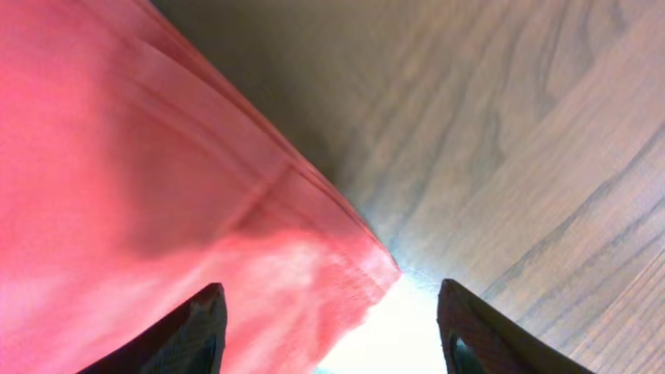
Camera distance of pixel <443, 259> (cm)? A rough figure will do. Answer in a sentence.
Pixel <443, 259> appears at a camera distance of 15 cm.

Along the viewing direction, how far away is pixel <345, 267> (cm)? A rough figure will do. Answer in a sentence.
Along the camera's viewing axis, pixel <345, 267> is 14 cm out.

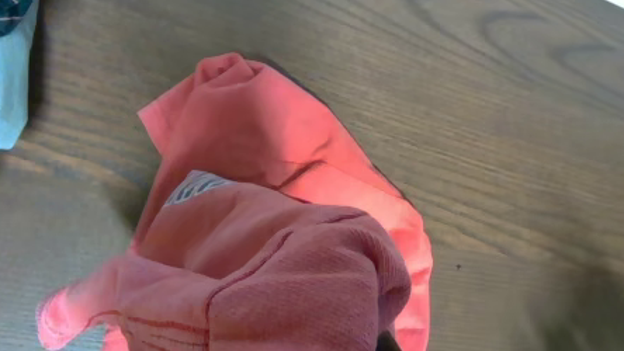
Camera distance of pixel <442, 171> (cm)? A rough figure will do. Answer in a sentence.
Pixel <442, 171> appears at a camera distance of 44 cm.

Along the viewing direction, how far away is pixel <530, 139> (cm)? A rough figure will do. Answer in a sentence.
Along the camera's viewing axis, pixel <530, 139> is 48 cm out.

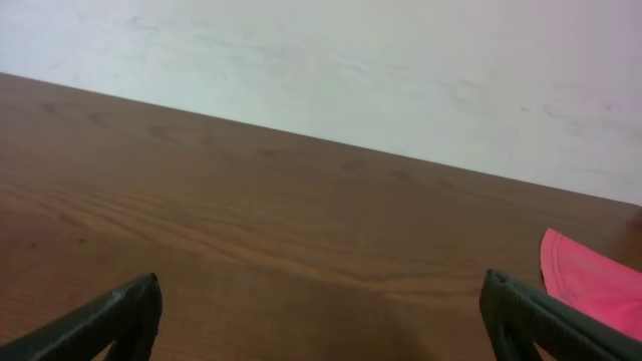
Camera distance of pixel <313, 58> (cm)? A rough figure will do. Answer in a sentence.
Pixel <313, 58> appears at a camera distance of 55 cm.

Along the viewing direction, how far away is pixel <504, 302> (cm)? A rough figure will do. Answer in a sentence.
Along the camera's viewing axis, pixel <504, 302> is 8 cm out.

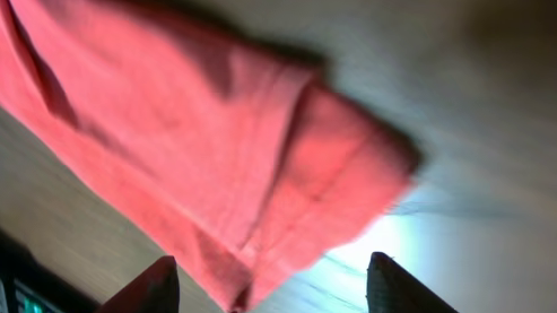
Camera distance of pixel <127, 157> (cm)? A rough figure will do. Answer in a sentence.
Pixel <127, 157> appears at a camera distance of 21 cm.

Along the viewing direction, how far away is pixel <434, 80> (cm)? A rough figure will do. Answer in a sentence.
Along the camera's viewing axis, pixel <434, 80> is 15 cm out.

